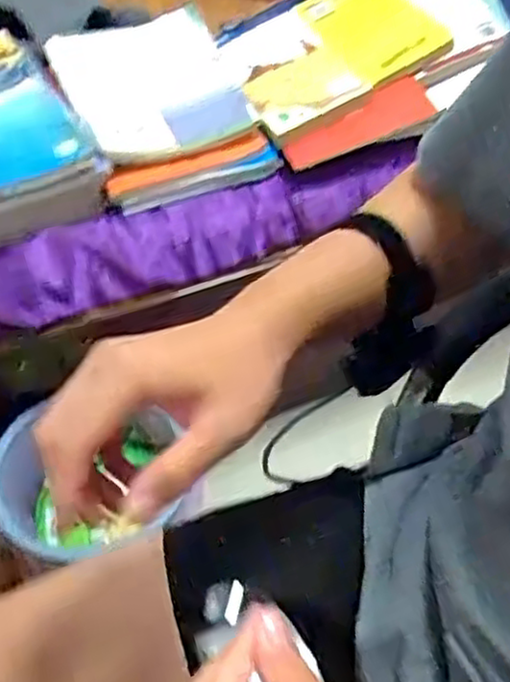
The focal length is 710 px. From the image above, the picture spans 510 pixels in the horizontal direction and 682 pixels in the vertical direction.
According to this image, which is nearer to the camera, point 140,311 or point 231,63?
point 140,311

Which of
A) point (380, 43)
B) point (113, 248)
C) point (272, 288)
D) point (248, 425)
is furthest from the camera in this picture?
point (380, 43)

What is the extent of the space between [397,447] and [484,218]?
0.197 meters

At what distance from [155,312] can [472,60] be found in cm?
56.6

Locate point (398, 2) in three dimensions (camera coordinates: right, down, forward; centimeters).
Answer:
(20.7, -48.5, 104.1)

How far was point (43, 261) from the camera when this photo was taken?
0.872 meters

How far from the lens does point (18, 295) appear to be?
2.812 ft

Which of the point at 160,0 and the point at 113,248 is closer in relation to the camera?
the point at 113,248

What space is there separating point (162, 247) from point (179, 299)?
0.229 feet

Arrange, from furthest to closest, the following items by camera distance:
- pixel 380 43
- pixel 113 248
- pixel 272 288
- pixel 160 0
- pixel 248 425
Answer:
pixel 160 0, pixel 380 43, pixel 113 248, pixel 272 288, pixel 248 425

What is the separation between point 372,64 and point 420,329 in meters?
0.638

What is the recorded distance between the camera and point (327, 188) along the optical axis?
0.961m

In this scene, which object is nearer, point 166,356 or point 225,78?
point 166,356

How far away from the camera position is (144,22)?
111.0 cm

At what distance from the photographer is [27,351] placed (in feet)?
2.955

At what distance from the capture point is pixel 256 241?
0.956 meters

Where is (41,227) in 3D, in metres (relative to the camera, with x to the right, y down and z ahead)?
(-0.259, -0.137, 0.890)

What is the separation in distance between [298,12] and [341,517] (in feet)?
2.743

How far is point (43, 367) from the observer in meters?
0.934

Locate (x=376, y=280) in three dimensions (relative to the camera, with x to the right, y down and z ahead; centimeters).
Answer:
(7.3, -3.6, 42.4)

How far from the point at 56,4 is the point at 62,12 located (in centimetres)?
2.7

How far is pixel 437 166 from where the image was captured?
1.403ft

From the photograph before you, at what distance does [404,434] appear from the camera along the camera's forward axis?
55.6cm
